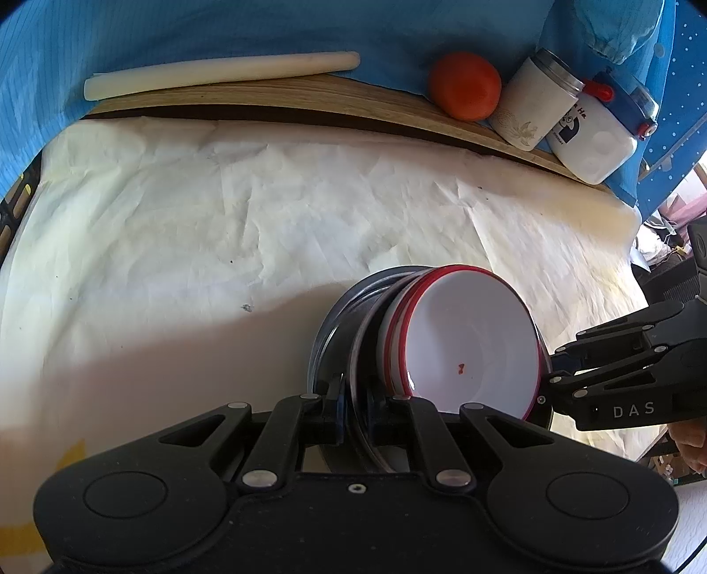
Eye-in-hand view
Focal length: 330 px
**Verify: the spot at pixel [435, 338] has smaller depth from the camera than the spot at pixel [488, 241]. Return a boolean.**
true

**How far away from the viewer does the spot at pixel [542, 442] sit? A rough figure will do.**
approx. 7 cm

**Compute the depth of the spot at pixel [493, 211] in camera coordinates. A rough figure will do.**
approx. 33 cm

